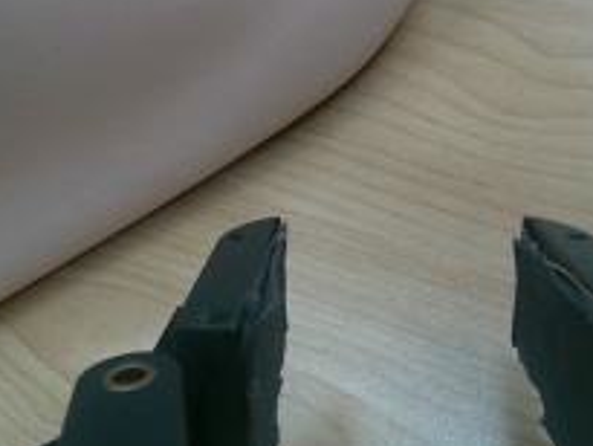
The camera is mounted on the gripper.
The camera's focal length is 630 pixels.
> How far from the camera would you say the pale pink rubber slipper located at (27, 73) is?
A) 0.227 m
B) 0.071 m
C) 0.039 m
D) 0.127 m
D) 0.127 m
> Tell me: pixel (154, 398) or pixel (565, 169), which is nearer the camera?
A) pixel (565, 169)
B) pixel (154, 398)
B) pixel (154, 398)
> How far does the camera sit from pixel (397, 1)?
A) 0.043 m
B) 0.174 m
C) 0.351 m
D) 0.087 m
B) 0.174 m
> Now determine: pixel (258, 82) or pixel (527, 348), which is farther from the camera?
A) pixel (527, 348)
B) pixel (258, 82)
B) pixel (258, 82)
